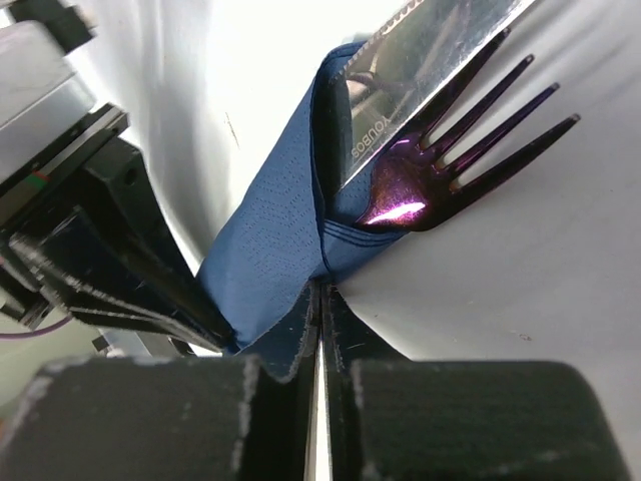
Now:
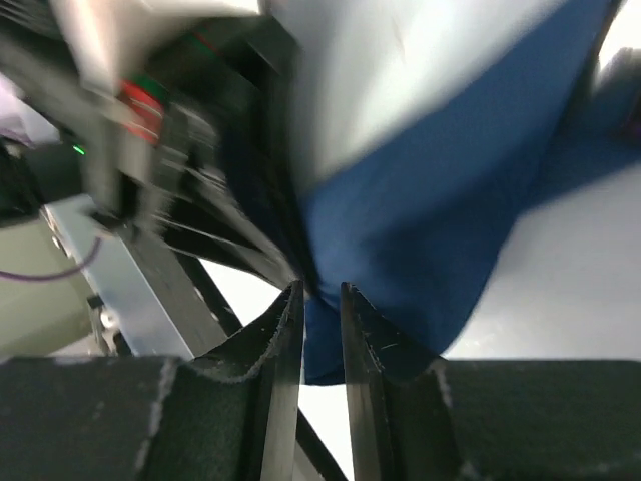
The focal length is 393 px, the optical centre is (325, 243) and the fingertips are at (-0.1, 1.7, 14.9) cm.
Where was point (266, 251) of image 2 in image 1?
[165, 321]
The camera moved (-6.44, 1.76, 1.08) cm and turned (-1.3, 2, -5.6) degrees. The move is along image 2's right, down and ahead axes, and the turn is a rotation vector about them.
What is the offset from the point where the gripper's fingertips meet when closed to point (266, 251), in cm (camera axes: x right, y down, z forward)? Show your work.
Same point in image 1: (165, 321)
Lens distortion: small
Corrected for the turn = (165, 321) rotated by (1.3, -2, 5.6) degrees = (143, 296)
Shift in x = 143 - 266 = -123 px
Pixels from centre = 143 - 325 = -182 px
Depth = (focal length · move right - pixels from centre · move ahead) / shift = (393 · (-6.44) - (-182) · 1.08) / (-123) = (-2530.92 - (-196.56)) / (-123) = -2334.36 / (-123) = 19.0 cm
Right of the camera = (x - centre x) · depth / focal length = (266 - 325) · 19.0 / 393 = -2.9 cm
Down from the camera = (y - centre y) · depth / focal length = (251 - 243) · 19.0 / 393 = 0.4 cm
Offset = (right, down, depth) - fingertips = (-2.9, 0.4, 19.0) - (-0.1, 1.7, 14.9) = (-2.8, -1.3, 4.1) cm
Would closing now pinch that exact spot? no
